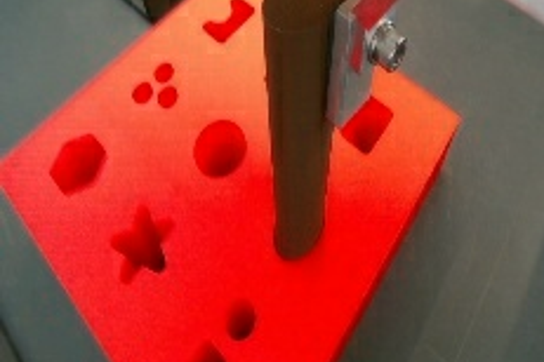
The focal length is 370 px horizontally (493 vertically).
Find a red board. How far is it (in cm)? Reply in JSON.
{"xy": [307, 318], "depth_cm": 20.0}
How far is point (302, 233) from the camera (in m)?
0.193
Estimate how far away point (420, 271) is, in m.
0.262
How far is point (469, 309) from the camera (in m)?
0.250
